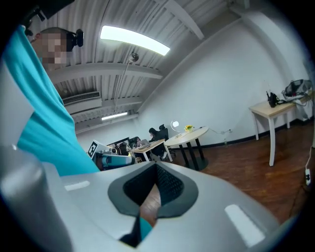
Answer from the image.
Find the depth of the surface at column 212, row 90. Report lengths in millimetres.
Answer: About 1512 millimetres
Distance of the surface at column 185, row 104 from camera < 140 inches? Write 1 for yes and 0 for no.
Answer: 1
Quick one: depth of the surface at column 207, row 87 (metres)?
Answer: About 1.599 metres
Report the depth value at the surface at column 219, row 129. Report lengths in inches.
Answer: About 61.6 inches
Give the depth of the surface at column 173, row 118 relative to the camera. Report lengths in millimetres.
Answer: About 2661 millimetres
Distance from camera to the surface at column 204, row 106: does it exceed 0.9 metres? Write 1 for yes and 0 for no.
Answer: 1
